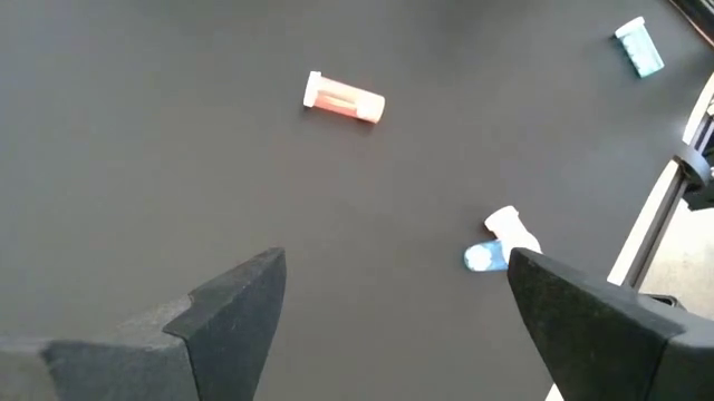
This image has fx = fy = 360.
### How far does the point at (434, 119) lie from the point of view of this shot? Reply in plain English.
About 32.8 cm.

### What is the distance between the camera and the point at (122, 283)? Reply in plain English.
The camera is 23.0 cm from the point at (122, 283).

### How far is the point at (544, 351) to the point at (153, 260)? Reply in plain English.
About 23.7 cm.

